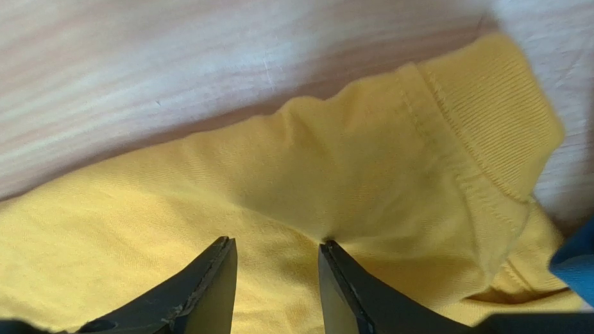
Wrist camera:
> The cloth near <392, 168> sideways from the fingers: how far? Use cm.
Right 4 centimetres.
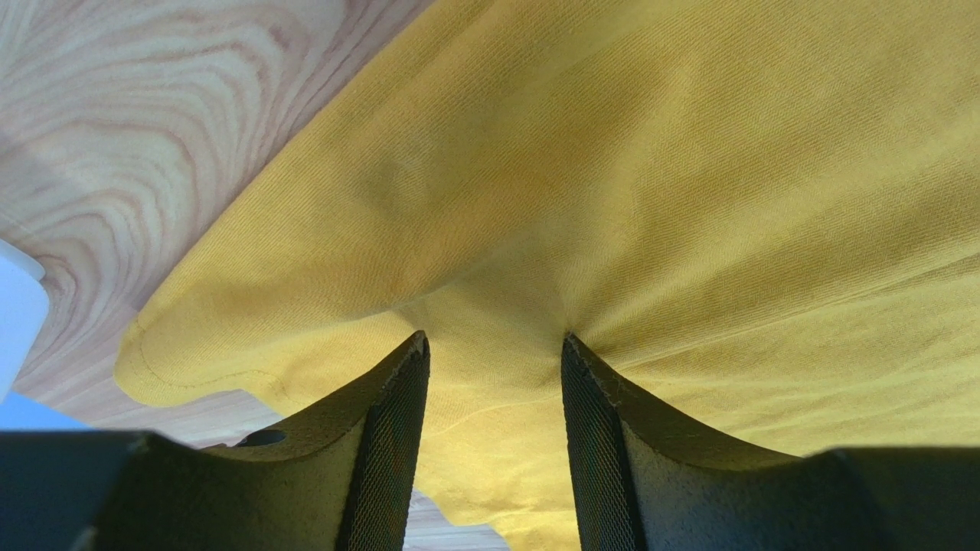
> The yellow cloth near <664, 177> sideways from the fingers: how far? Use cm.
Right 4 centimetres.
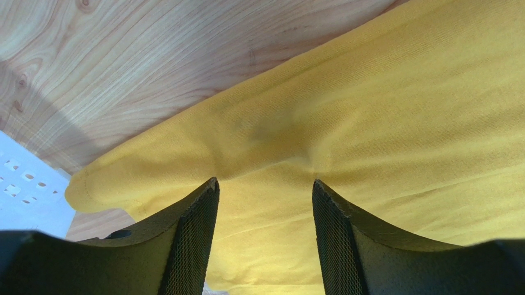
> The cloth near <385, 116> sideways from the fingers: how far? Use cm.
Right 6 centimetres.
